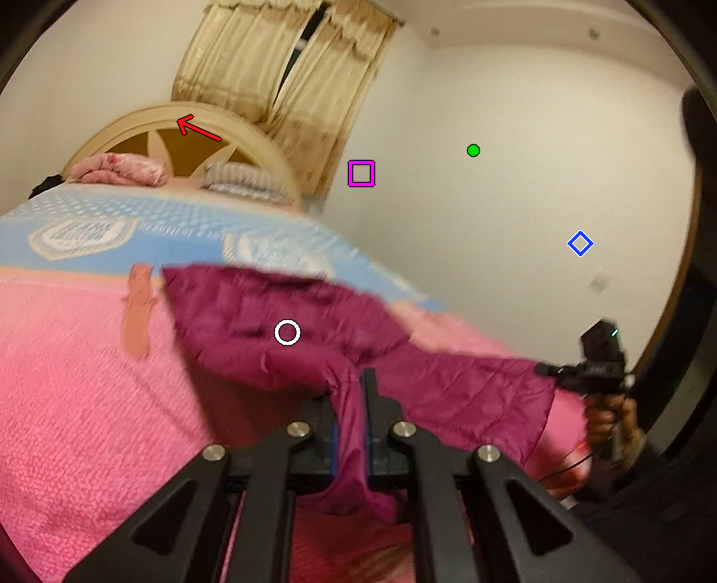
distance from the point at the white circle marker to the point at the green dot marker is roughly 182 cm
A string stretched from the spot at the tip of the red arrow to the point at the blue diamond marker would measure 248 cm.
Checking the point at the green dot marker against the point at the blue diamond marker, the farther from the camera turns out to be the point at the green dot marker.
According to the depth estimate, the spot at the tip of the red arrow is 123 cm from the camera.
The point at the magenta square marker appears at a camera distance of 222 cm.
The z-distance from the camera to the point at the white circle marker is 27 cm.
